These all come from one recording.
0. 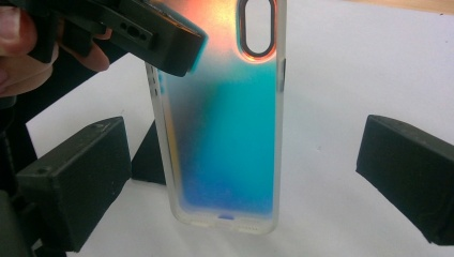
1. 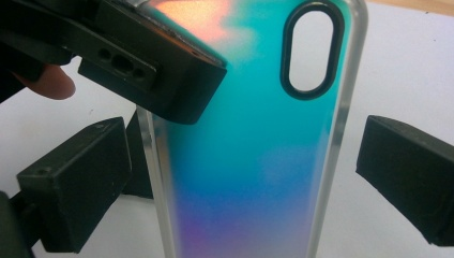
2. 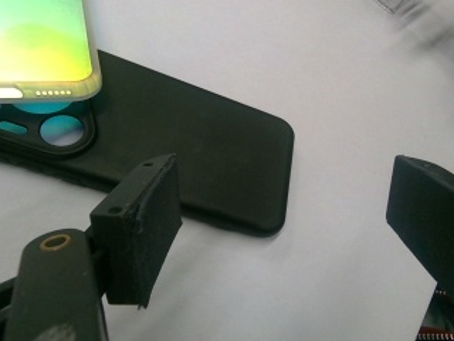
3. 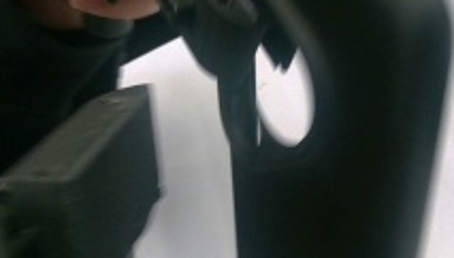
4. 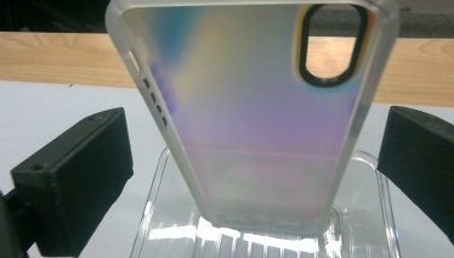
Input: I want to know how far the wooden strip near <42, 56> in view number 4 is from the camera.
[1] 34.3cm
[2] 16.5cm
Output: 1
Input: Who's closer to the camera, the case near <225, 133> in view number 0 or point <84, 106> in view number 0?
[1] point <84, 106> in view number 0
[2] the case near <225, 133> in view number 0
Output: 2
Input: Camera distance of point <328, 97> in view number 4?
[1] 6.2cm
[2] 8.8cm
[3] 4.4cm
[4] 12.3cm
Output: 2
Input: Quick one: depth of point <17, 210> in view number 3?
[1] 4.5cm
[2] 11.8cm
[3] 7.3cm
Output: 3
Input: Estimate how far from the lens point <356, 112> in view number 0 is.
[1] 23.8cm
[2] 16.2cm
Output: 1
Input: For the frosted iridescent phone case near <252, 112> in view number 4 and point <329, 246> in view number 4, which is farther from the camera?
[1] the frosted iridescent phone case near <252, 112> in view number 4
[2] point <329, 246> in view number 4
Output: 2
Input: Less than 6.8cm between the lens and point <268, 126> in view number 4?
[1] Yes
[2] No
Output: 2
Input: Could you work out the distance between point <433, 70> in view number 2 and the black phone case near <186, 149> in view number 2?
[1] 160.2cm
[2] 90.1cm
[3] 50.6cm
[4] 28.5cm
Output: 4
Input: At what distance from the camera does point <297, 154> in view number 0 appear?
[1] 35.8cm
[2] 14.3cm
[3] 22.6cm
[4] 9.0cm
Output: 3
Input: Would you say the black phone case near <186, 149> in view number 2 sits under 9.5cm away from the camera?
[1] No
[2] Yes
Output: 1
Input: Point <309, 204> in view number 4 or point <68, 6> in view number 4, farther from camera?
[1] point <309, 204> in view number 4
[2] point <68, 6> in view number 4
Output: 2
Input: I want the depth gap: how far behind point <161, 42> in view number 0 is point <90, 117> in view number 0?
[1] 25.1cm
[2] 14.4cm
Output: 1
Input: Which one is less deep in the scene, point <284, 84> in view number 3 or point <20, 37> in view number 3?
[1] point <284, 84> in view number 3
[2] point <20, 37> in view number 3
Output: 2
